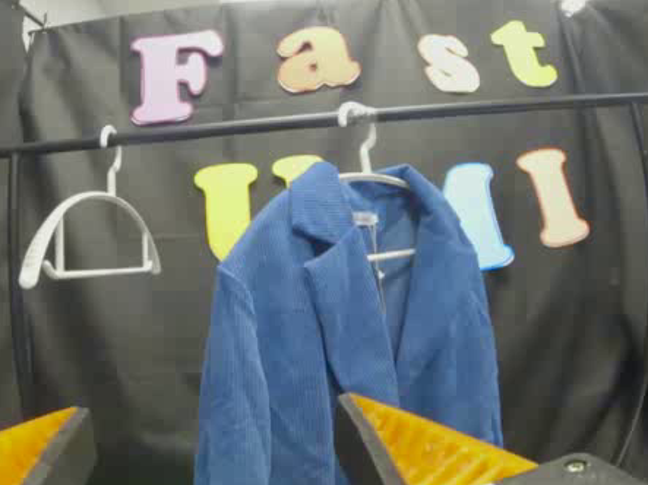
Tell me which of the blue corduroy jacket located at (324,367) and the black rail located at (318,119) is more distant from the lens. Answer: Probably the black rail.
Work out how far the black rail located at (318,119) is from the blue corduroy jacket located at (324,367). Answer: Approximately 0.320 m.
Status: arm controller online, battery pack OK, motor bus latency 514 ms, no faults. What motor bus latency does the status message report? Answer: The reported motor bus latency is 514 ms.
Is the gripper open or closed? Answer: The gripper is open, with a clear gap between its jaws.
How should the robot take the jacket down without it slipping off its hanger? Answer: Hold the hanger near its hook and lift it clear of the rail, keeping it upright.
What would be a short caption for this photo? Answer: Blue jacket hanging on a rail
